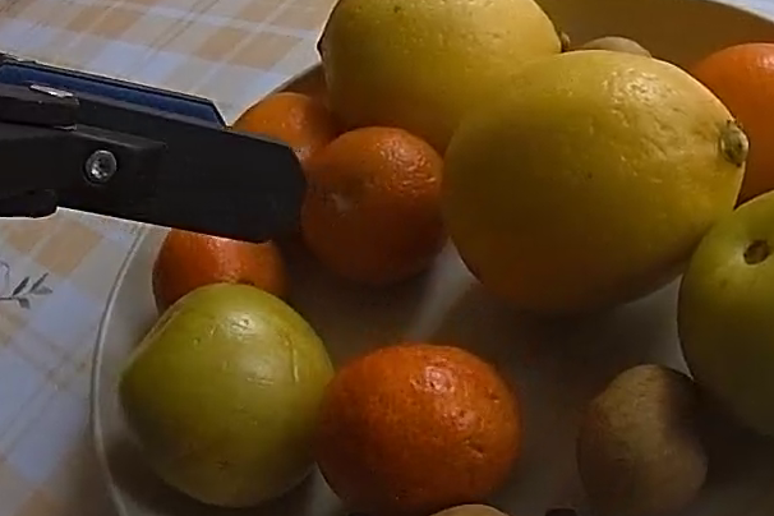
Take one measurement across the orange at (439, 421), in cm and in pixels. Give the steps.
Physical size ~ 4.1 cm
Endpoints: (316, 456), (515, 400)
Size in pixels = sqrt((515 - 316)**2 + (456 - 400)**2) = 207 px
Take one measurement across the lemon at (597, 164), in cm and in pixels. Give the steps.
Physical size ~ 6.2 cm
Endpoints: (489, 288), (680, 70)
Size in pixels = sqrt((680 - 489)**2 + (288 - 70)**2) = 290 px
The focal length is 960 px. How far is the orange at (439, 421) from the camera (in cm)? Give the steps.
Distance = focal length * physical size / size in pixels = 960 * 4.1 / 207 = 19.0 cm
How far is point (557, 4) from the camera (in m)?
0.260
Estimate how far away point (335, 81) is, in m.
0.236
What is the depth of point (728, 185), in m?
0.189
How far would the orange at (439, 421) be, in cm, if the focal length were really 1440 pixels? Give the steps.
Distance = focal length * physical size / size in pixels = 1440 * 4.1 / 207 = 28.5 cm
